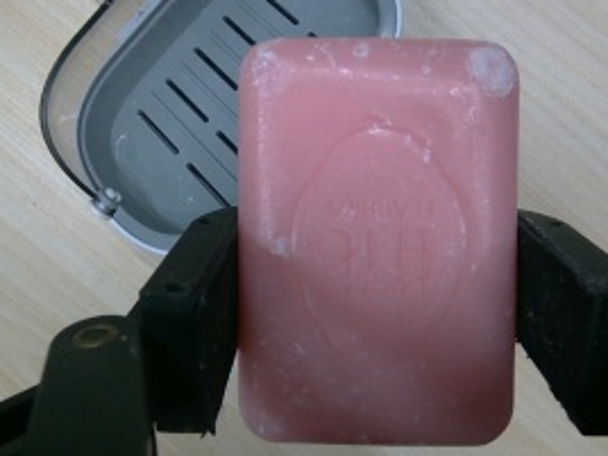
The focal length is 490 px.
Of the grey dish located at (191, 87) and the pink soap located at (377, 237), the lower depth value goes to the pink soap.
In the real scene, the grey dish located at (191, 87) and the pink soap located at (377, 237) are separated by 13.5 centimeters, point to point.
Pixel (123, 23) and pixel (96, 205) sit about 6.8 centimeters from each other.
